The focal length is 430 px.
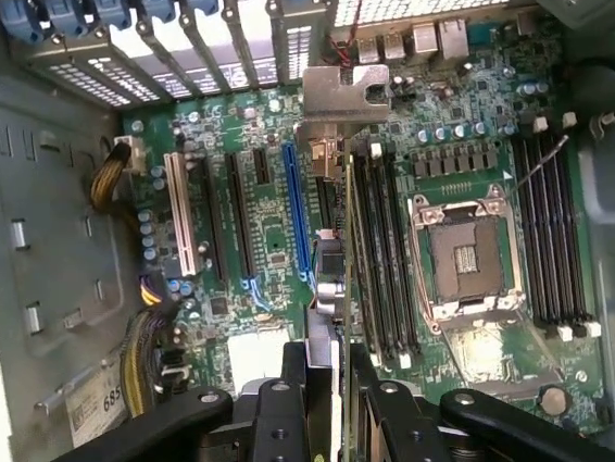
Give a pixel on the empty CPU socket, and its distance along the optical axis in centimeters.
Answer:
[467,257], 31.2 centimeters

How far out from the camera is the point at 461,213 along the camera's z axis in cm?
31.0

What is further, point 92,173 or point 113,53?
point 92,173

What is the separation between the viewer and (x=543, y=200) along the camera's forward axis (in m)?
0.311

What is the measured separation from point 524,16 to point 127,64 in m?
0.252

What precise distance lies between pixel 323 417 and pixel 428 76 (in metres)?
0.257

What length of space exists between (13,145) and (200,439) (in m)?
0.169

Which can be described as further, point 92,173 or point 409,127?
point 409,127

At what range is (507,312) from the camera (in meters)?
0.310

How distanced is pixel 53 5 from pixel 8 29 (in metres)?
0.024

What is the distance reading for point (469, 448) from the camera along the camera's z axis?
0.097m

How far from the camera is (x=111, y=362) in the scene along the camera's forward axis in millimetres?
253

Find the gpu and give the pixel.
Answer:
(350, 241)

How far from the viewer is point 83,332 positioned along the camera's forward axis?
0.227m

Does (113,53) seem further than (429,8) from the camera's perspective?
No

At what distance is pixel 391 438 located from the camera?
84 millimetres

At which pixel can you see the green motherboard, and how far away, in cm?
(261, 215), 30.7 cm

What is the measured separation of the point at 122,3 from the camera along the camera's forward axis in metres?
0.181

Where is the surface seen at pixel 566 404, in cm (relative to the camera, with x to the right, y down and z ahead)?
(19.0, 12.7, 31.8)

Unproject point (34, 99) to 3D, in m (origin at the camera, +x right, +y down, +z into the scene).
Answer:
(-0.138, -0.066, 0.209)
